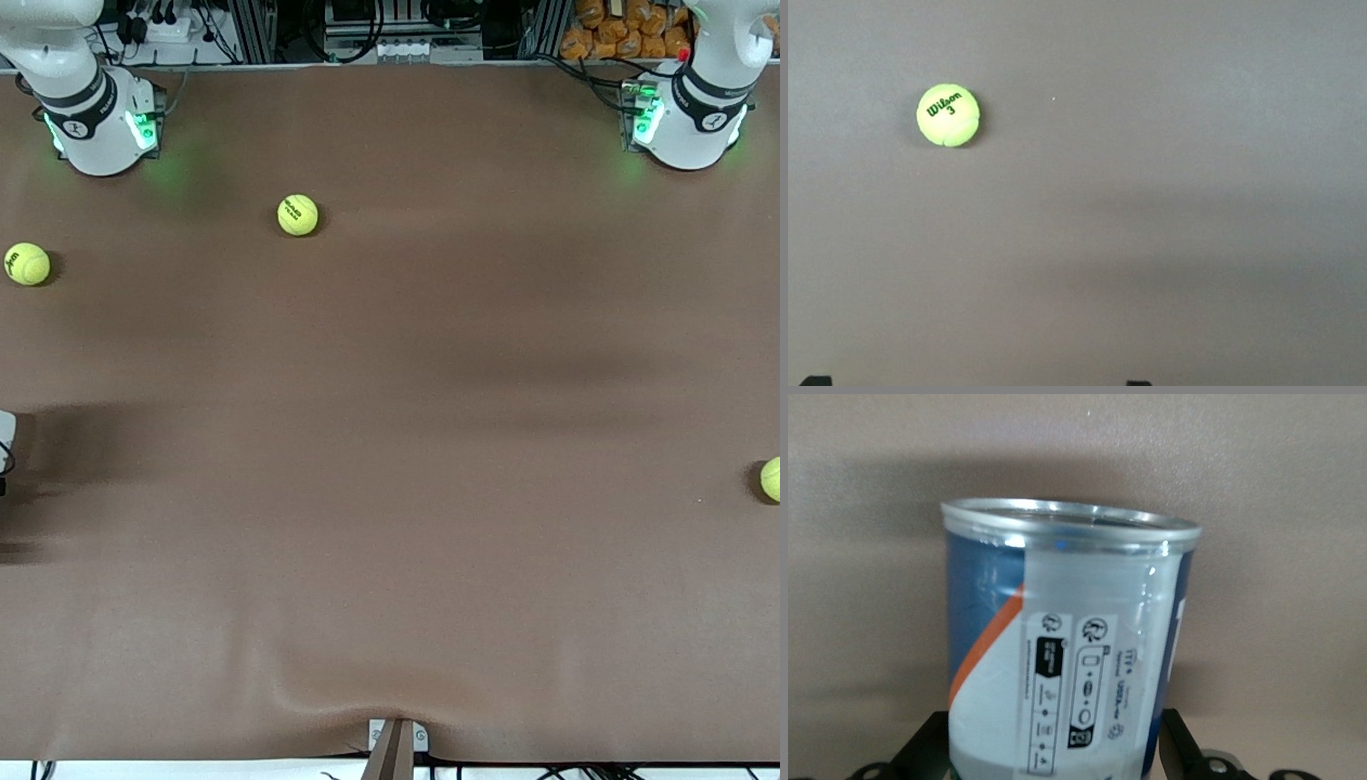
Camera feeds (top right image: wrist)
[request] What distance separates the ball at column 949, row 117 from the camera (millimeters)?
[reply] Around 527 mm.
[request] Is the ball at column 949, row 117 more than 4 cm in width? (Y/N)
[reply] Y
